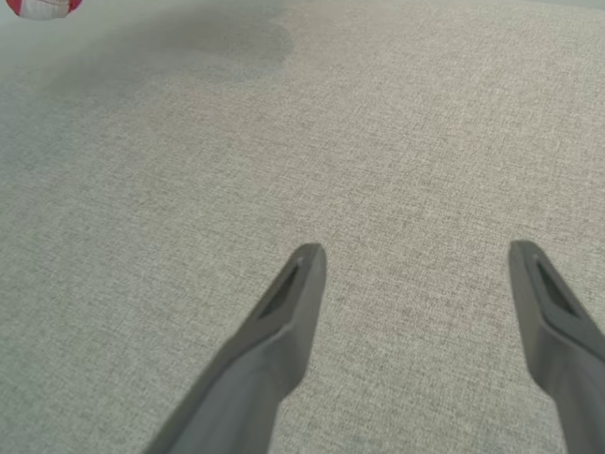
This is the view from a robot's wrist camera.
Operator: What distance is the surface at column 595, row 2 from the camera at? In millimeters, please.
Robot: 579 mm
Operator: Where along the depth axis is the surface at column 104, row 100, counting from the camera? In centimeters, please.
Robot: 34.6 cm
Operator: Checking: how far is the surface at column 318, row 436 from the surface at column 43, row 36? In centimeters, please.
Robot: 43.3 cm
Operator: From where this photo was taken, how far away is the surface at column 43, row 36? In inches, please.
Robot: 17.6 in
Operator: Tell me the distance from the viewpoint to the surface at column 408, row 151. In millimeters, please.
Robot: 247 mm
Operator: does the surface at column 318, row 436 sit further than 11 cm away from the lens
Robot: yes
